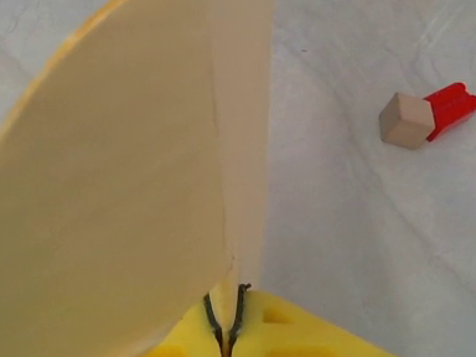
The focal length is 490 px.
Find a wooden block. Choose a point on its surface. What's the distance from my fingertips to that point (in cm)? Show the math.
Where the fingertips would meet: pixel (228, 323), depth ≈ 9.3 cm
Wooden block: pixel (407, 124), depth ≈ 37.6 cm
Ahead = object depth − fingertip depth = 37.6 − 9.3 = 28.3 cm
Right of the fingertips ≈ 14.3 cm
Down from the fingertips ≈ -4.6 cm
Distance = √(ahead² + right² + down²) = √(28.3² + 14.3² + (-4.6)²) = 32.0 cm
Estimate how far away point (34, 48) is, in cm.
35.9
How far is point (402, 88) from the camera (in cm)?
44.4
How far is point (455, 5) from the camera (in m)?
0.56
